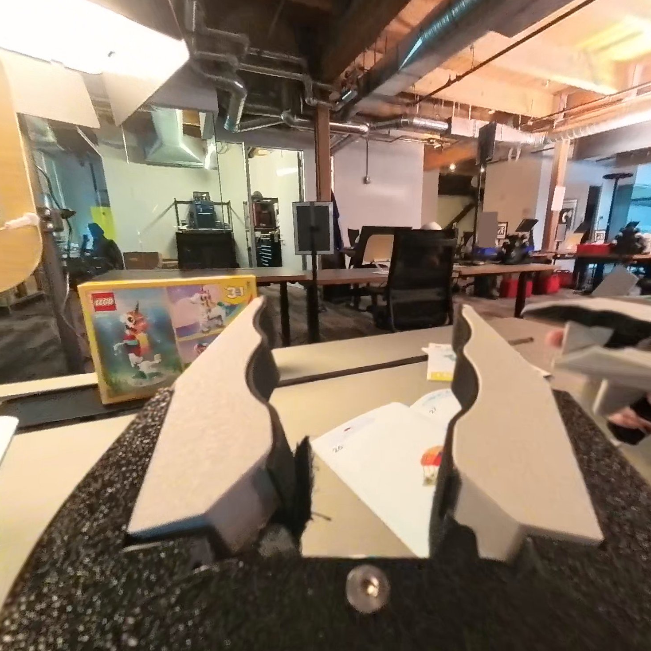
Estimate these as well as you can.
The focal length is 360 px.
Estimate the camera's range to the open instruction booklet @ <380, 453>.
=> 0.3 meters
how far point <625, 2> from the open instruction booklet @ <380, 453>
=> 5.3 meters
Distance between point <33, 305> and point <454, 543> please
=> 6.8 meters
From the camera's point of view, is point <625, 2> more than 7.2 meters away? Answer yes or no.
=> no
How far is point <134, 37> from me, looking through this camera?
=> 0.4 meters
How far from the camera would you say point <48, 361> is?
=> 3.1 meters
